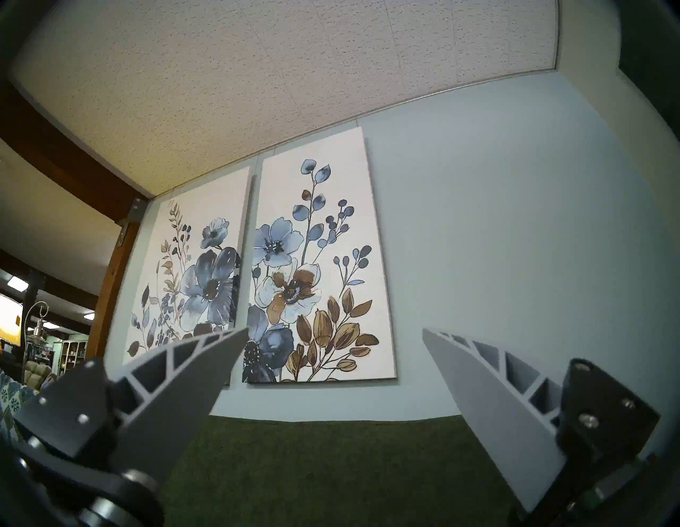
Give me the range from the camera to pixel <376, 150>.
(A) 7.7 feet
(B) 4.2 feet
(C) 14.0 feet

B

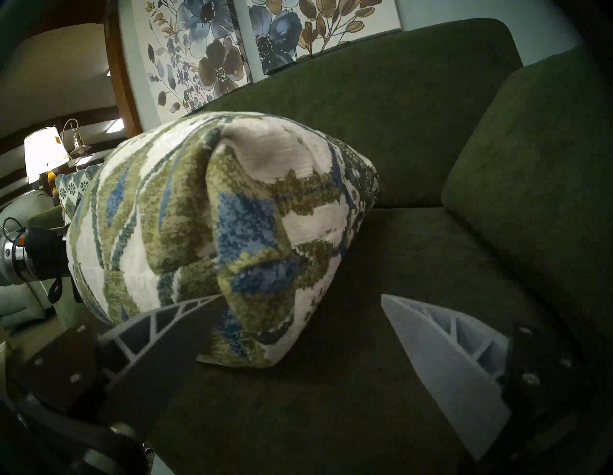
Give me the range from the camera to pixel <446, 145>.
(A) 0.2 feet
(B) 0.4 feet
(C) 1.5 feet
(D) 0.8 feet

C

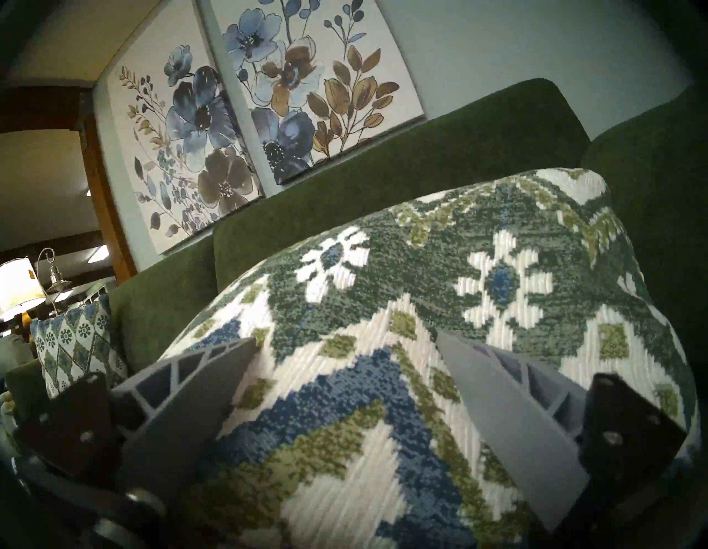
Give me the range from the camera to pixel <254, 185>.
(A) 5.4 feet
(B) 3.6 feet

B

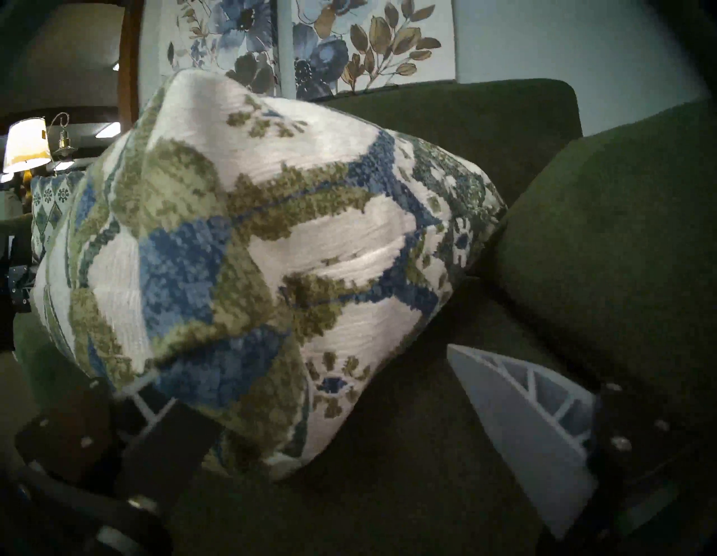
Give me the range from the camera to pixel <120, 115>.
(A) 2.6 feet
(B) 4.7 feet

B

